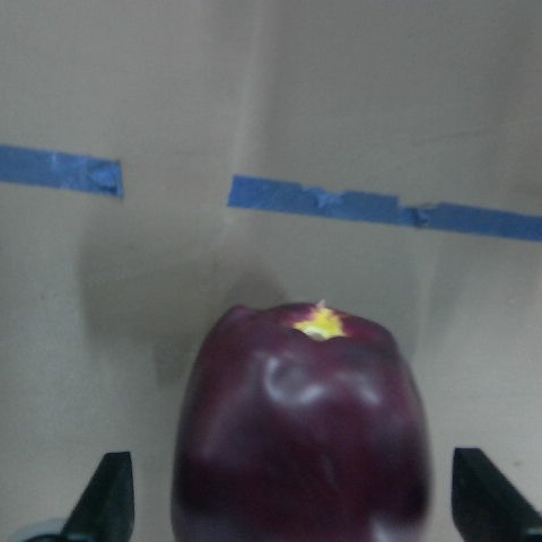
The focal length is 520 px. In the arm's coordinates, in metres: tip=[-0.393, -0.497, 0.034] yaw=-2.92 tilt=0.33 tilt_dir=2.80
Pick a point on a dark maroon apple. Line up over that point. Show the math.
Dark maroon apple: at (304, 435)
Going straight down, the gripper lands at: (287, 459)
Gap right in the image ≈ 0.006 m
Gap up in the image ≈ 0.007 m
Image right, in the arm's axes = (cos(yaw), sin(yaw)) = (cos(-2.92), sin(-2.92)) = (-0.976, -0.220)
Image up, in the arm's axes = (-sin(yaw), cos(yaw)) = (0.220, -0.976)
Move = gap right × image right + gap up × image up = 0.006 × (-0.976, -0.220) + 0.007 × (0.220, -0.976) = (-0.004, -0.008) m
New position = tip + move = (-0.393, -0.497) + (-0.004, -0.008) = (-0.397, -0.505) m
Distance to move = √((-0.004)² + (-0.008)²) = 0.009 m
Lined up to begin with (within 0.02 m)? 0.009 < 0.02, so yes
